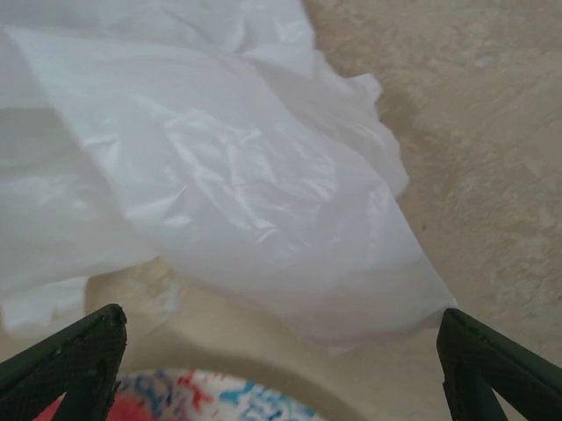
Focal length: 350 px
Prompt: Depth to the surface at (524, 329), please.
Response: 7 in

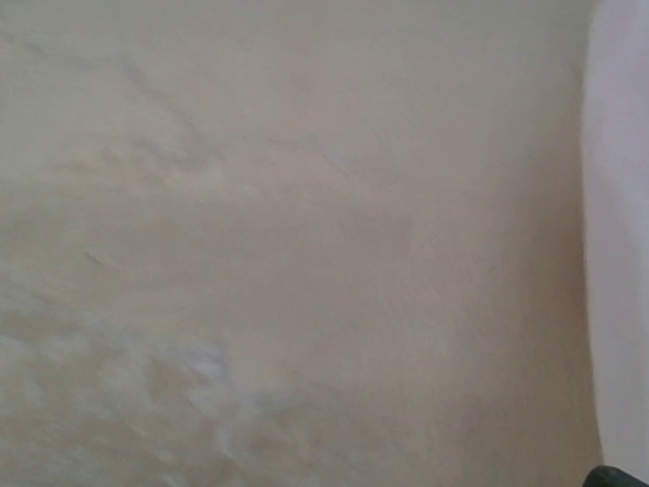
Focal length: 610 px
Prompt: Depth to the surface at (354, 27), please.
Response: 12 in

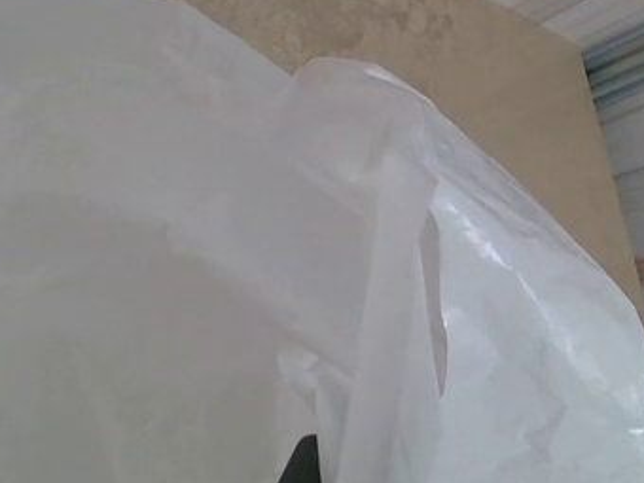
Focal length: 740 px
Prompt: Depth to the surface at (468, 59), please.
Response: 27 in

